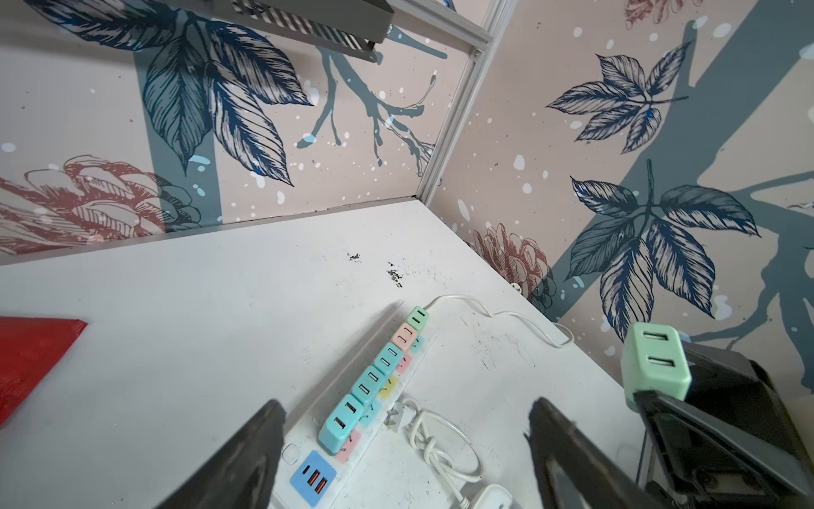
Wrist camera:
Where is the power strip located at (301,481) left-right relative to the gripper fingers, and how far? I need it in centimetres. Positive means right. -10.1
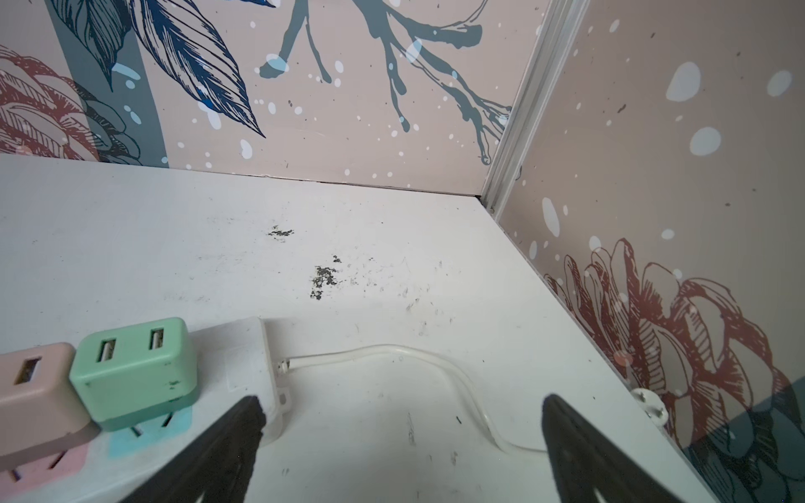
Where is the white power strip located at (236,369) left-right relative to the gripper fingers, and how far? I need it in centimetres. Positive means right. -10.6
